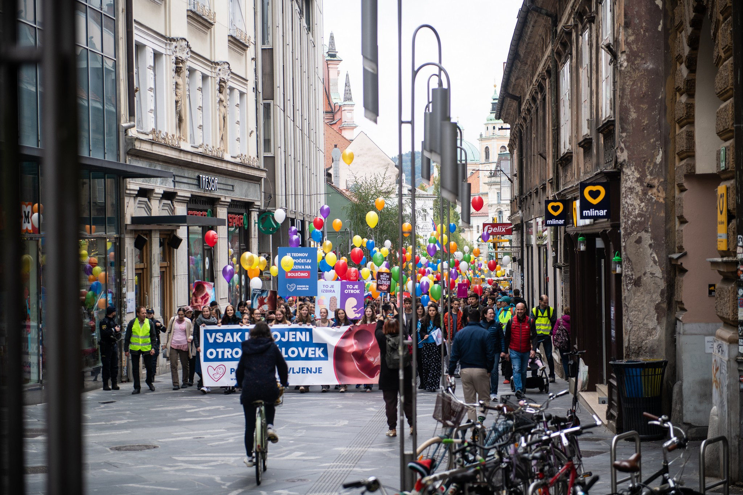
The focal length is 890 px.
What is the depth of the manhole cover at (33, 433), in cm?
1338.3
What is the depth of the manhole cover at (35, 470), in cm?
1046.1
